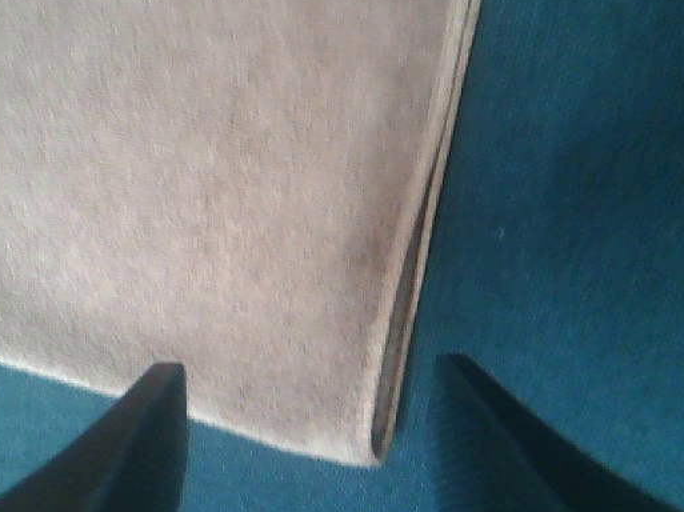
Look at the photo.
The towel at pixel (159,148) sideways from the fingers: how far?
0.040 m left
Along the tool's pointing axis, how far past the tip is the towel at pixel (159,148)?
0.090 m
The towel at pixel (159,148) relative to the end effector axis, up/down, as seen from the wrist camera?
0.027 m up
